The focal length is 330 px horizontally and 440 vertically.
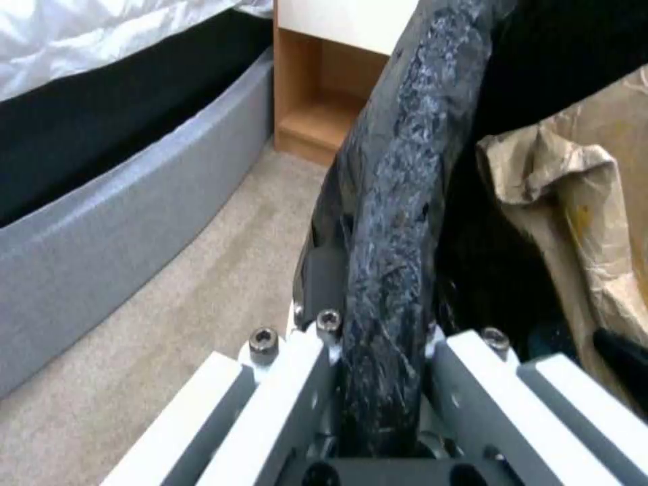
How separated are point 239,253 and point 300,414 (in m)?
0.666

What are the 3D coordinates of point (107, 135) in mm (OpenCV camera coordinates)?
(-364, -134, 550)

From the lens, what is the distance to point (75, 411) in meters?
0.487

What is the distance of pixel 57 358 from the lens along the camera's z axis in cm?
53.2

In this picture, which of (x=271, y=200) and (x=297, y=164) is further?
(x=297, y=164)

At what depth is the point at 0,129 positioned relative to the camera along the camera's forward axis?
0.418 m

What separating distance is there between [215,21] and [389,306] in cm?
77.4

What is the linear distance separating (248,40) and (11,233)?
58.8 cm

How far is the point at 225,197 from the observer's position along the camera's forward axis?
2.647 ft

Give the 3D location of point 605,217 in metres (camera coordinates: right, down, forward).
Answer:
(0.117, -0.007, 0.134)

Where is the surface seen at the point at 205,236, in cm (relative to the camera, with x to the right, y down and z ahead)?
(-26.4, -0.7, 73.9)

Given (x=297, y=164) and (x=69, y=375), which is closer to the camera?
(x=69, y=375)

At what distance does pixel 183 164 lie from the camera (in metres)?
0.651

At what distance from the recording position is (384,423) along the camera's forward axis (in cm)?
8.4

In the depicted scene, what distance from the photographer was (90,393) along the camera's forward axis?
19.86 inches

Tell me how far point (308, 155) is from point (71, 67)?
0.595 meters

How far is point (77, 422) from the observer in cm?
47.7

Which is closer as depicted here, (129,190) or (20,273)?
(20,273)

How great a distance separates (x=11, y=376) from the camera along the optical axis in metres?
0.483

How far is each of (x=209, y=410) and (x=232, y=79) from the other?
83.7cm

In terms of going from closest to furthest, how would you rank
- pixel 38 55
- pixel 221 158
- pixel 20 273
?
pixel 38 55 → pixel 20 273 → pixel 221 158

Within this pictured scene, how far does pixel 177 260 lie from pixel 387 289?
2.238 feet

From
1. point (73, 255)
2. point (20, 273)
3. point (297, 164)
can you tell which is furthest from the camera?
point (297, 164)
